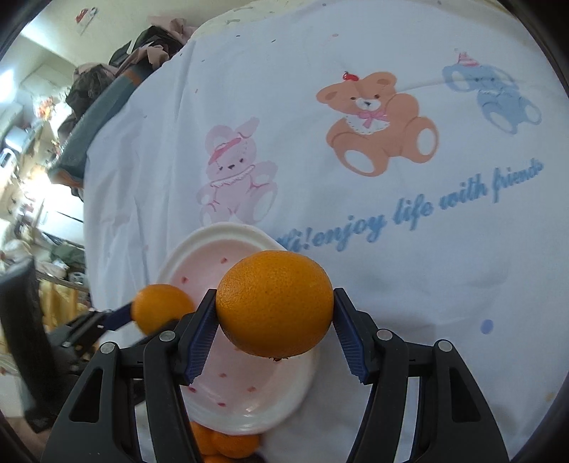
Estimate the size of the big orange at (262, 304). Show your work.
Actual span ≈ 5.4 cm
Edge pixels: (216, 304), (333, 304)
Apparent span = 333 - 216 = 117 px
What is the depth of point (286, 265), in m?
0.097
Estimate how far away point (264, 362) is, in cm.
16.7
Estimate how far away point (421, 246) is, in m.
0.128
